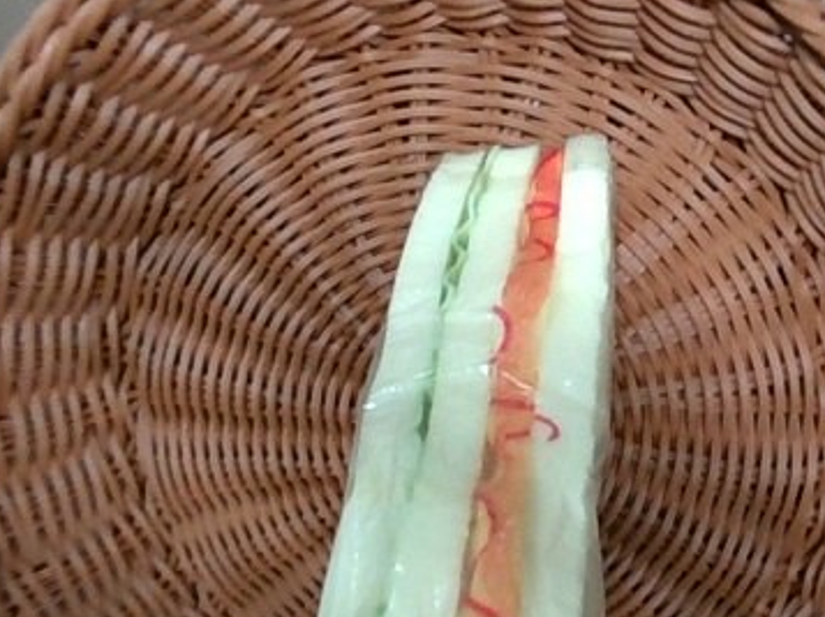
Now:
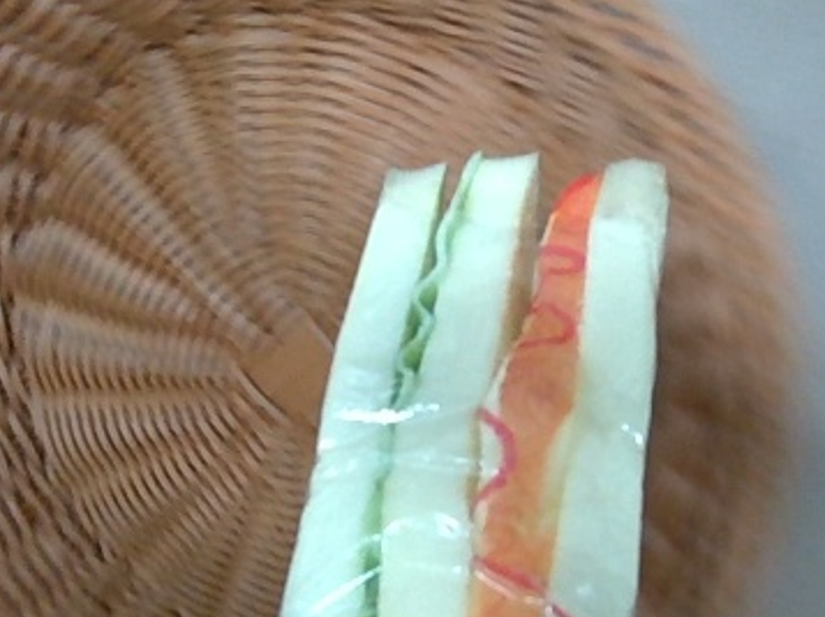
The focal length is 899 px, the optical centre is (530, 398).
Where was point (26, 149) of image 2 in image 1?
[170, 155]
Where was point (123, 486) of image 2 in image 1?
[233, 526]
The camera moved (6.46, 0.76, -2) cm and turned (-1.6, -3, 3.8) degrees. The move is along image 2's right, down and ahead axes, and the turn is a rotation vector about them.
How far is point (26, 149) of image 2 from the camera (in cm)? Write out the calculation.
In image 1: (170, 155)
Lens distortion: small
Corrected for the turn = (170, 155) rotated by (1.6, 3, -3.8) degrees = (205, 156)
Shift in x = 205 − 26 = 179 px
Pixels from centre = 205 − 530 = -325 px
Depth = (focal length × move right − pixels from centre × move ahead) / shift = (899 × 6.46 − (-325) × (-2)) / 179 = (5807.54 − 650) / 179 = 5157.54 / 179 = 28.8 cm
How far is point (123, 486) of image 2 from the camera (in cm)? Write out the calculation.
In image 1: (233, 526)
Lens distortion: small
Corrected for the turn = (233, 526) rotated by (1.6, 3, -3.8) degrees = (293, 516)
Shift in x = 293 − 123 = 170 px
Pixels from centre = 293 − 530 = -237 px
Depth = (focal length × move right − pixels from centre × move ahead) / shift = (899 × 6.46 − (-237) × (-2)) / 170 = (5807.54 − 474) / 170 = 5333.54 / 170 = 31.4 cm
